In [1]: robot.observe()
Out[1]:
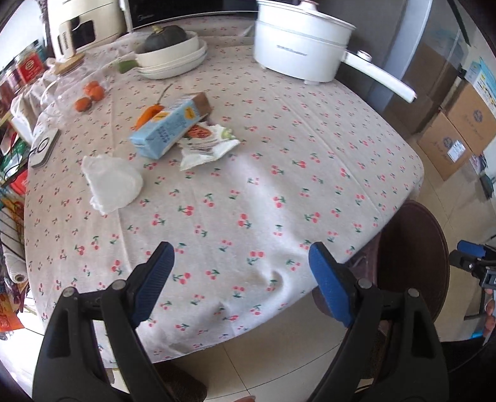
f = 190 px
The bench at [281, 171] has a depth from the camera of 9.0 inches.
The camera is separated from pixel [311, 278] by 7.1 inches.
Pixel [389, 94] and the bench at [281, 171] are 18.7 inches apart.
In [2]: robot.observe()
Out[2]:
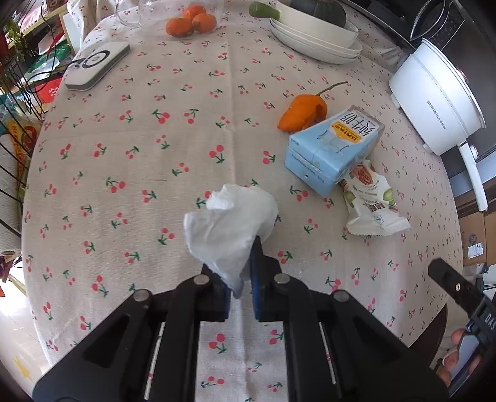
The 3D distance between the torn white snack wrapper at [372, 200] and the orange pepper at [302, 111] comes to 4.5 inches.
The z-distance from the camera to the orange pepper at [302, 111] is 6.3 inches.
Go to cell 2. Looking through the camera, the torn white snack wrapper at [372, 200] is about 6.9 inches away.
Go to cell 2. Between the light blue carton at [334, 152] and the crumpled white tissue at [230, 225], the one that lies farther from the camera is the light blue carton.
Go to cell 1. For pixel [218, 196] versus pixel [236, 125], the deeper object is pixel [236, 125].
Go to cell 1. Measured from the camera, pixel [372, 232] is 7.9 inches away.
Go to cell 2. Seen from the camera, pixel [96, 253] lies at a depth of 4.3 inches.
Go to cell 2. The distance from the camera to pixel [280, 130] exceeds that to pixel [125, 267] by 2.5 inches.
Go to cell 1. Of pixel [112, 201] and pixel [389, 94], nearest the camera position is pixel [112, 201].
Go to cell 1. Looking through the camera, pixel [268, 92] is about 12.7 inches away.
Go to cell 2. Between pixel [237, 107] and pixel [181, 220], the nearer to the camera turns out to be pixel [181, 220].
